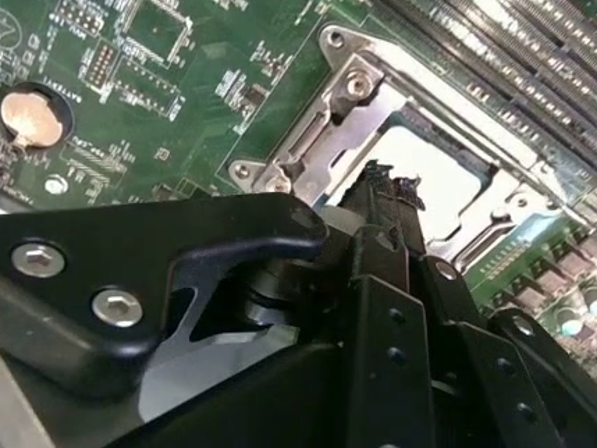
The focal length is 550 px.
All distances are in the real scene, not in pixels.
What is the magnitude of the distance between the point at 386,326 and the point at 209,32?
4.62 inches

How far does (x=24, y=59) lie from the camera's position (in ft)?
0.594

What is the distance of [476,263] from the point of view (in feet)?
0.672

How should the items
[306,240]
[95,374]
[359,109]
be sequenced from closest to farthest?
[95,374] → [306,240] → [359,109]

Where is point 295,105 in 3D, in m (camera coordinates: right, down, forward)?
(-0.001, -0.038, 0.178)

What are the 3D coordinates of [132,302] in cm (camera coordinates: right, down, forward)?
(-2.1, 1.0, 7.4)

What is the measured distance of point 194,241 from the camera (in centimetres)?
9.0

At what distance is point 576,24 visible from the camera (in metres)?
0.150

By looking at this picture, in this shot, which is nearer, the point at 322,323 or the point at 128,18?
the point at 322,323

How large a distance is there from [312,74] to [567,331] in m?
0.139

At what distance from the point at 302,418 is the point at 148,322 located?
0.078 feet

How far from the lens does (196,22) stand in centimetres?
16.8

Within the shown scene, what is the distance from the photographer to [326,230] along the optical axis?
0.372 feet

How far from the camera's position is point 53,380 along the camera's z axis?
0.070 meters

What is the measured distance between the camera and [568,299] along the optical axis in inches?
8.25

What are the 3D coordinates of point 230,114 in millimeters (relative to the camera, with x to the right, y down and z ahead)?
(-22, -36, 183)

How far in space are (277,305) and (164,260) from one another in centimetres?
3.2

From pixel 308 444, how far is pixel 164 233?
40 millimetres

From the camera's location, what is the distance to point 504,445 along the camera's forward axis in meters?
0.072

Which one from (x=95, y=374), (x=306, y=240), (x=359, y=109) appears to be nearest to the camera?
(x=95, y=374)

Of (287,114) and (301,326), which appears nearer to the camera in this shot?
(301,326)

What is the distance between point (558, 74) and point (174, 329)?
13.4 centimetres

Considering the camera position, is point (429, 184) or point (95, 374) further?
point (429, 184)
